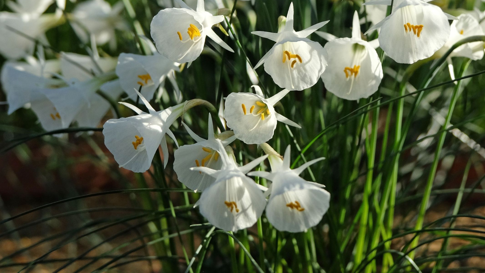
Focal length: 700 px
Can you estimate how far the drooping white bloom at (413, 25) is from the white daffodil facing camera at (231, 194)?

98 mm

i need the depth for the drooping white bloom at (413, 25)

281 mm

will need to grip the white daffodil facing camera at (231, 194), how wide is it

36 mm

